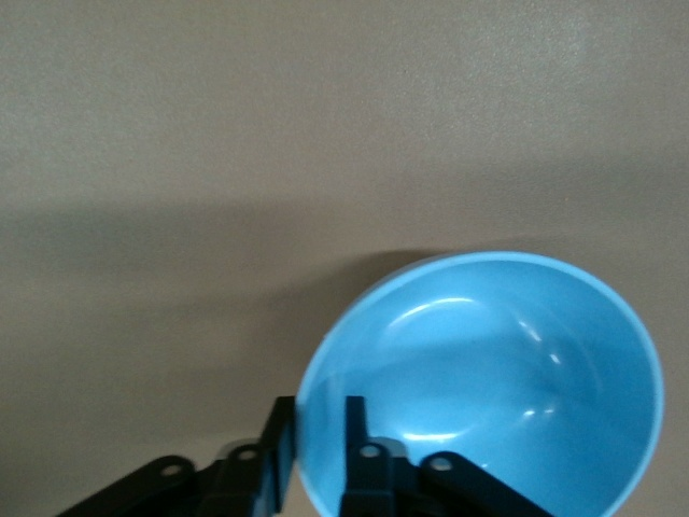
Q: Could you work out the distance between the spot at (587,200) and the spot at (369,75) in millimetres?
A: 110
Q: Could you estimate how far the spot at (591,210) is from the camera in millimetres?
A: 186
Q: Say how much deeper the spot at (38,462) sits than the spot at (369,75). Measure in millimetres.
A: 37
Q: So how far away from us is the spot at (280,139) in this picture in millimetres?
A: 173
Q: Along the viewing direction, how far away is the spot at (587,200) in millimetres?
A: 185
